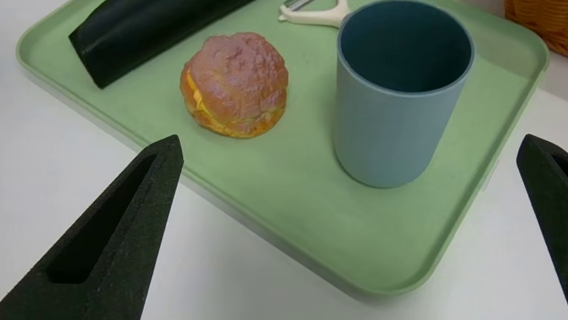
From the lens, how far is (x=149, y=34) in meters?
0.356

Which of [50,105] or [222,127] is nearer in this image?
[222,127]

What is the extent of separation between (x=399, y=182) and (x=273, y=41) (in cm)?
17.2

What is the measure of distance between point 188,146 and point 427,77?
0.174 metres

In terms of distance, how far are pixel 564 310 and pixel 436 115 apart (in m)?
0.144

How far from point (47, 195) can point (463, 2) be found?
0.380 m

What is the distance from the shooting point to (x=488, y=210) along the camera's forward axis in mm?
286

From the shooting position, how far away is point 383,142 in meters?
0.245

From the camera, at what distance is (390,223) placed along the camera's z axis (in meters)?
0.283

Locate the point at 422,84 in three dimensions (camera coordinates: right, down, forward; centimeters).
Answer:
(9.0, -4.9, 28.0)

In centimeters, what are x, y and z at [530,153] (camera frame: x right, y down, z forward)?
(6.4, -0.2, 11.0)

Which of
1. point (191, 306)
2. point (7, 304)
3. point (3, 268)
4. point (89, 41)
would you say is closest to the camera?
point (7, 304)

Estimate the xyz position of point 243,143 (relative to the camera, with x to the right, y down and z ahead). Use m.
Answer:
(-0.029, -0.012, 0.325)

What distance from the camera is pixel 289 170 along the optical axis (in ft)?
1.018

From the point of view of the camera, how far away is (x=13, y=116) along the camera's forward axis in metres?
0.357

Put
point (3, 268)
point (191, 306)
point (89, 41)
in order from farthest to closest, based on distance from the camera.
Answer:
1. point (89, 41)
2. point (3, 268)
3. point (191, 306)

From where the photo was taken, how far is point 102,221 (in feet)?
0.295

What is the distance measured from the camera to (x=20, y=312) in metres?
0.069

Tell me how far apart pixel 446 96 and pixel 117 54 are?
0.254 metres

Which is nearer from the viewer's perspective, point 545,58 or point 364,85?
point 364,85

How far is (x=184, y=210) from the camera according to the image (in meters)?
0.302

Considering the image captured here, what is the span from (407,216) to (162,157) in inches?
8.32

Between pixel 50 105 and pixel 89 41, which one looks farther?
pixel 50 105
